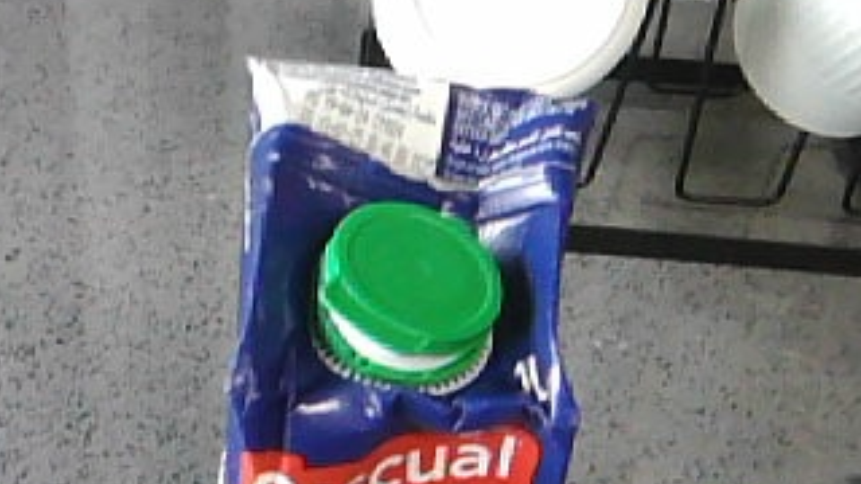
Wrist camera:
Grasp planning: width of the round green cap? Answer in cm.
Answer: 2.9
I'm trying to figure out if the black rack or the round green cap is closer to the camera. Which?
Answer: round green cap
